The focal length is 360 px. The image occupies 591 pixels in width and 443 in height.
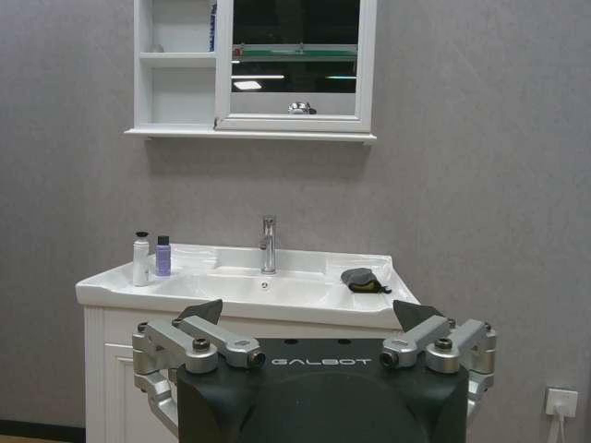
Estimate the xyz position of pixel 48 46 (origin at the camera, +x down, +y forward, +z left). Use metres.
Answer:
(-0.633, 1.276, 0.864)

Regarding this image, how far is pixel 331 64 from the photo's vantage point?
110.3 cm

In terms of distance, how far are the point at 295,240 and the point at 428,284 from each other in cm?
47.5

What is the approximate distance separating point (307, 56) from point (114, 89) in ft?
2.27

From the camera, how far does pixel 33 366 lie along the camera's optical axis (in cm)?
142.7

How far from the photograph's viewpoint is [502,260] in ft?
3.89

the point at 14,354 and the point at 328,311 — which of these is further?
the point at 14,354

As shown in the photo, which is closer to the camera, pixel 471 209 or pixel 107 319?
pixel 107 319

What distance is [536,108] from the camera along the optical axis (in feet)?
3.68

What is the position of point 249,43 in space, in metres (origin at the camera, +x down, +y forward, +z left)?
(-0.560, 1.116, 0.127)

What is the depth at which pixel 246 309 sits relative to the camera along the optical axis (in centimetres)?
78.2

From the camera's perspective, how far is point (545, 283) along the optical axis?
1178 mm

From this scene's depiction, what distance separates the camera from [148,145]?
4.169 ft

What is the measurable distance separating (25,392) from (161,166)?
1.09 m

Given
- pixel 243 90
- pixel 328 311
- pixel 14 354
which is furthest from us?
pixel 14 354

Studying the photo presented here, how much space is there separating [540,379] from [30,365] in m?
1.90

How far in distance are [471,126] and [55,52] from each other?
1453 millimetres

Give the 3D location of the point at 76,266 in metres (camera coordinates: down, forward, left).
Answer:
(0.161, 1.354, 0.810)

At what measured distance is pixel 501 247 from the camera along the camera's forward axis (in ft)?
3.87

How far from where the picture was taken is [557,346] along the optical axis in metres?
1.20

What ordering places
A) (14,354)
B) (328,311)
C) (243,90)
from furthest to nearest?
(14,354), (243,90), (328,311)

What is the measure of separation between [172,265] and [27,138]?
0.74m

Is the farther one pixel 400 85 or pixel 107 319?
pixel 400 85
